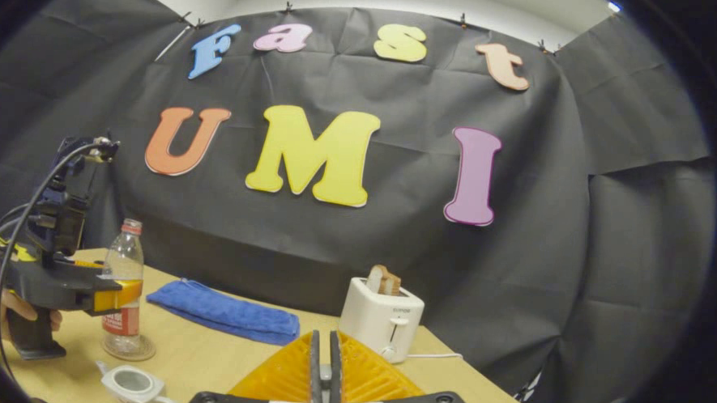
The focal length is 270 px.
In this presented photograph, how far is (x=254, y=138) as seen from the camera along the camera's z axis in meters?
0.74

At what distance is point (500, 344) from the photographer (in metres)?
0.57

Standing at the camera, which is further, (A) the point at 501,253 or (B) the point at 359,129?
(B) the point at 359,129

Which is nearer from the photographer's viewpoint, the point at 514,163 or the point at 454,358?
the point at 454,358

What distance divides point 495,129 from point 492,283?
50.4 centimetres

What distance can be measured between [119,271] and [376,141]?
69.8cm

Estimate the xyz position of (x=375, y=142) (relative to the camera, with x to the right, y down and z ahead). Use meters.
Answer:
(0.051, -0.195, 0.729)

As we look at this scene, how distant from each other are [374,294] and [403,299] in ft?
0.19

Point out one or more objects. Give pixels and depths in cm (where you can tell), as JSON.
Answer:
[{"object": "coaster", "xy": [128, 348]}, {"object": "table", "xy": [212, 358], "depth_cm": 30.8}]

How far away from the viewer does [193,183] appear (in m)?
0.70

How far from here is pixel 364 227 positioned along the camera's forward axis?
2.229 feet

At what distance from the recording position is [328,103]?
0.77m

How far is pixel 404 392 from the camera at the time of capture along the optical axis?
71 mm

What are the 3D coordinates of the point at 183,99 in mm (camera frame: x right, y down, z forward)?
(-677, -480, 780)

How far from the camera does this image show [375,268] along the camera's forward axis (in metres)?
0.57

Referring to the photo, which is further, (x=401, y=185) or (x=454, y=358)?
(x=401, y=185)

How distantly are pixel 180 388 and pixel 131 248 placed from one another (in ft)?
0.78

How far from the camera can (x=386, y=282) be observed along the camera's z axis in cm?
53.4
